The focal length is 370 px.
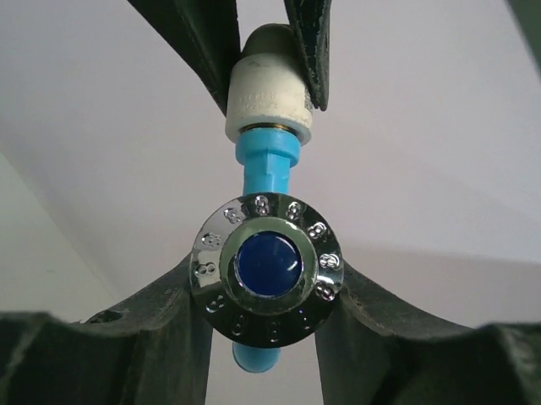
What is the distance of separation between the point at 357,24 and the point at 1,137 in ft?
2.20

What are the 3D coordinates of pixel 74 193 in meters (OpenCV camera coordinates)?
(-0.362, -0.016, 0.668)

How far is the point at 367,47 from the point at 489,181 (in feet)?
1.22

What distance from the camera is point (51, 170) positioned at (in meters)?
0.66

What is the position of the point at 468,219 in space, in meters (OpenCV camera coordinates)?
(0.410, 0.036, 0.752)

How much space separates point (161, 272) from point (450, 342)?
2.350 ft

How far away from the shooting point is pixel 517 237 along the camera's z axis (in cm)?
77.2

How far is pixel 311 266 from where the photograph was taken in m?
0.09

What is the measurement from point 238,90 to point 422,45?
672 mm

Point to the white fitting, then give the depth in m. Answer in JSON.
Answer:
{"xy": [270, 96], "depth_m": 0.135}

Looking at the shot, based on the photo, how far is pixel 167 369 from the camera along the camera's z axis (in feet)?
0.21

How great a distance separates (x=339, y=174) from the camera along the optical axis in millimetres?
705

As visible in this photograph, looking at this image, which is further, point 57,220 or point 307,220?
point 57,220

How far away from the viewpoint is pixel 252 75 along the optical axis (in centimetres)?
13.9

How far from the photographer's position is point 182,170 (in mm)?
685

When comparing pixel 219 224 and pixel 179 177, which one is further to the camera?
pixel 179 177

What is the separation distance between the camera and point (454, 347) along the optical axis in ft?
0.13
